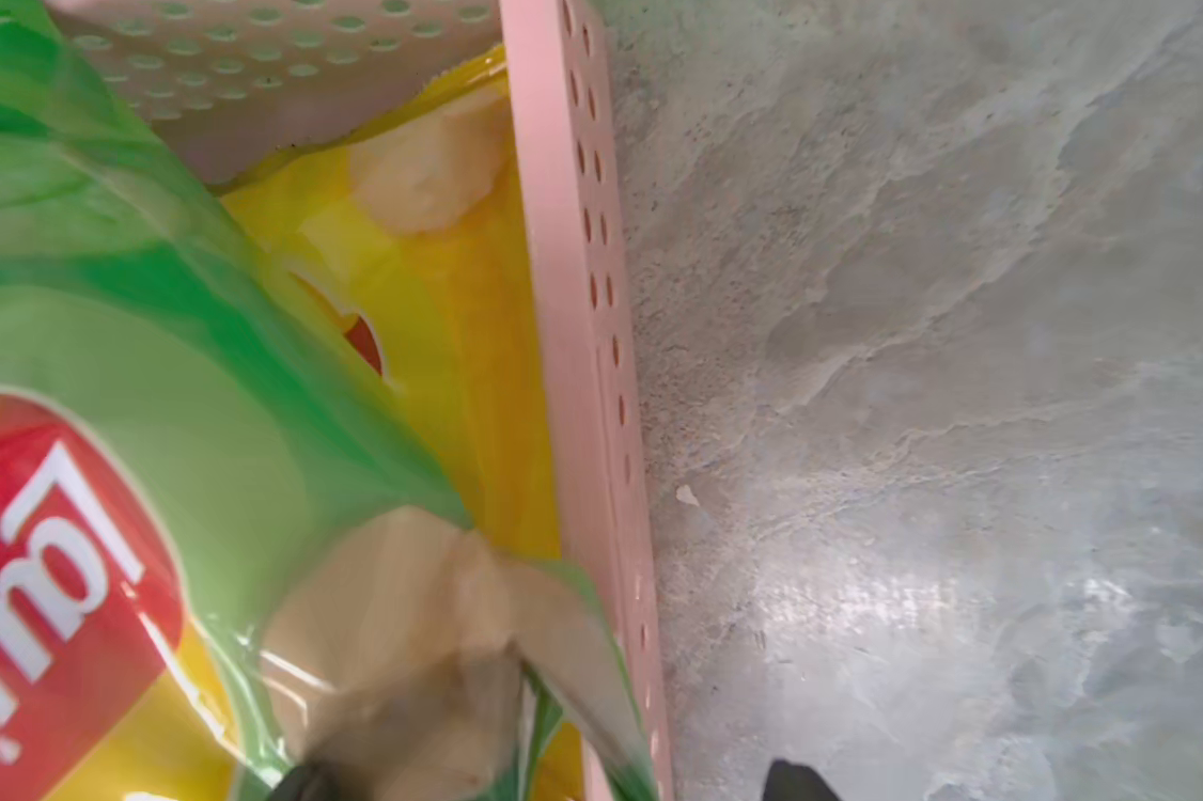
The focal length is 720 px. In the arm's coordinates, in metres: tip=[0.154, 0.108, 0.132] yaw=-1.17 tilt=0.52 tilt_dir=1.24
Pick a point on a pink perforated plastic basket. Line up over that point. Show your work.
Pink perforated plastic basket: at (276, 19)
Spot straight below the gripper: (722, 523)
Gap right in the image ≈ -0.102 m
Gap up in the image ≈ 0.124 m
Image right, in the arm's axes = (cos(yaw), sin(yaw)) = (cos(-1.17), sin(-1.17)) = (0.390, -0.921)
Image up, in the arm's axes = (-sin(yaw), cos(yaw)) = (0.921, 0.390)
Move = gap right * image right + gap up * image up = -0.102 * (0.390, -0.921) + 0.124 * (0.921, 0.390) = (0.074, 0.142) m
Goal = tip + move = (0.154, 0.108) + (0.074, 0.142) = (0.228, 0.250) m
Distance to move = sqrt(0.074^2 + 0.142^2) = 0.160 m
Lined up before moving (within 0.02 m)? 0.160 >= 0.02, so no
